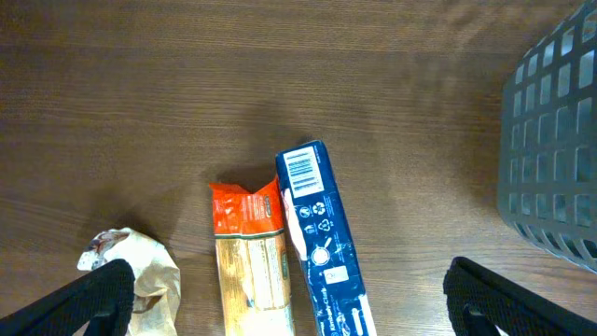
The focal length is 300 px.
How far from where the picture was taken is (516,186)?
312 millimetres

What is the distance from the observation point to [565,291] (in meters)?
0.348

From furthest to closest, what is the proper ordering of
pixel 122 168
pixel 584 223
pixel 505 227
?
pixel 122 168 > pixel 505 227 > pixel 584 223

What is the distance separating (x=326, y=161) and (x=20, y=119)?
0.422m

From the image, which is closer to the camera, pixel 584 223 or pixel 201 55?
pixel 584 223

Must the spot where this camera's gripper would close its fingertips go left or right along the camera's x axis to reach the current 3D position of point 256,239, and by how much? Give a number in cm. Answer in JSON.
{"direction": "left", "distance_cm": 4.5}

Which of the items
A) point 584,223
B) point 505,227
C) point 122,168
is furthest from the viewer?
point 122,168

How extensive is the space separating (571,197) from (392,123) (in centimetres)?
19.0

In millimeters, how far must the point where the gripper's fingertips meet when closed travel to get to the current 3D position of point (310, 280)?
216

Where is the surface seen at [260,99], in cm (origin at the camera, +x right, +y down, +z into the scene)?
(-4.9, -8.9, 38.8)

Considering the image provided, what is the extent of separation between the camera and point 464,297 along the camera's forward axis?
0.074 metres

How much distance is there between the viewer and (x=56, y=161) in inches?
15.70

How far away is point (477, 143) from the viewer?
1.203ft

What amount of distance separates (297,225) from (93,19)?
1.305 ft

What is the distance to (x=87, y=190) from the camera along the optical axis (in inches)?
15.49

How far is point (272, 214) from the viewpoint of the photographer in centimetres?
33.4

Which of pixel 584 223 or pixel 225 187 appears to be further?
pixel 225 187

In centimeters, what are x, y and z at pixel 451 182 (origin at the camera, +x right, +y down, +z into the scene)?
(18.4, 1.7, 36.5)

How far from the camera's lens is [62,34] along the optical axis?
411mm

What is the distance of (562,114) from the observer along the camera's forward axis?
0.798 feet

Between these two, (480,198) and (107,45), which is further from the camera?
(107,45)

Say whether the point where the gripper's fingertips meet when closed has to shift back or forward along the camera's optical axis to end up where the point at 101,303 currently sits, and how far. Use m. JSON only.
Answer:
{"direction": "back", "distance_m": 0.027}

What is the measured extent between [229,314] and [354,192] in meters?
0.204

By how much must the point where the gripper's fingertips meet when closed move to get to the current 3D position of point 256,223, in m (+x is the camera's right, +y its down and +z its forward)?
(-0.046, 0.026, 0.237)

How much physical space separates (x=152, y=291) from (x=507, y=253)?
0.415 m

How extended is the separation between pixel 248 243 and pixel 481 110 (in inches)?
12.64

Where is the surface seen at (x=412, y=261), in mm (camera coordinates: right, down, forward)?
(136, 111, 362)
